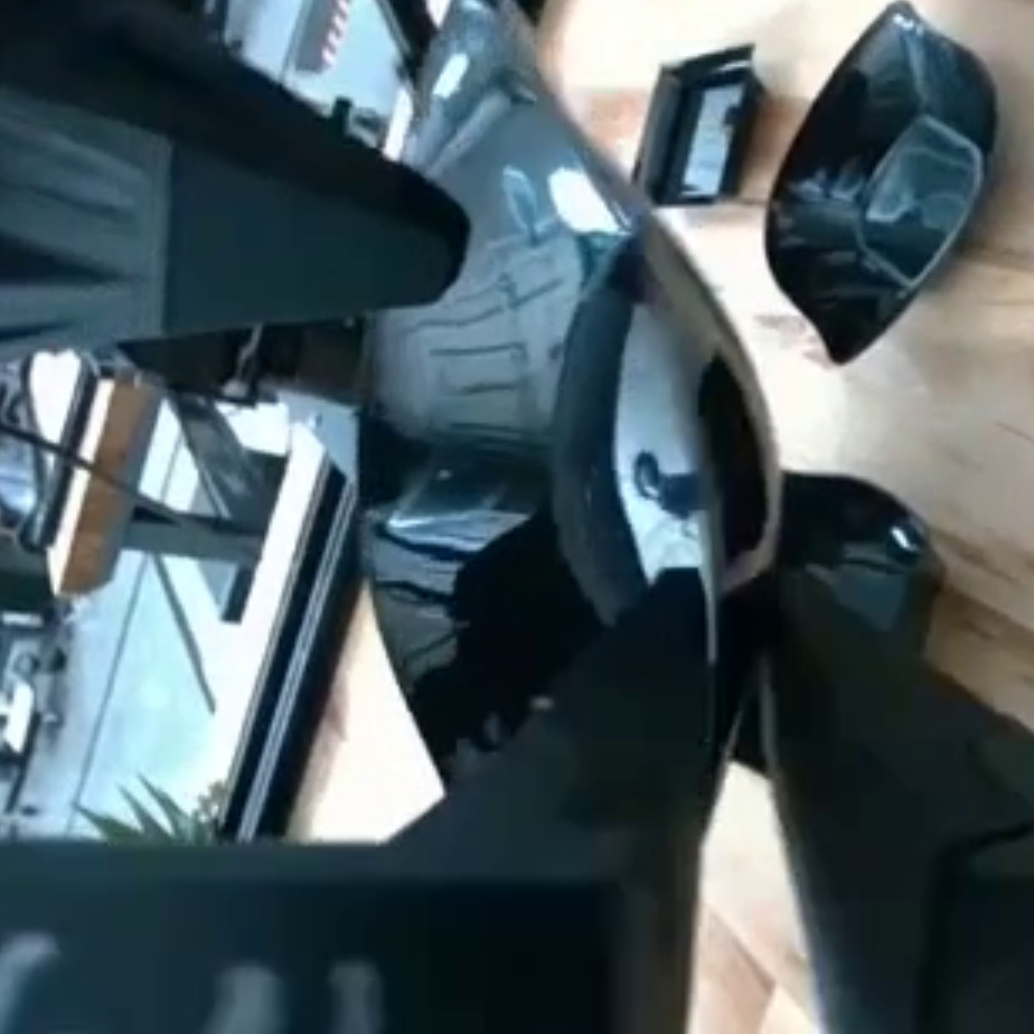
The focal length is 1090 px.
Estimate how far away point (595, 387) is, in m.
0.124
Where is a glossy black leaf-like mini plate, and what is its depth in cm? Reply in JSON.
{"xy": [887, 166], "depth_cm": 37.8}
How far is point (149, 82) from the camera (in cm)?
13.5
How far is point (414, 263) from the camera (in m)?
0.140
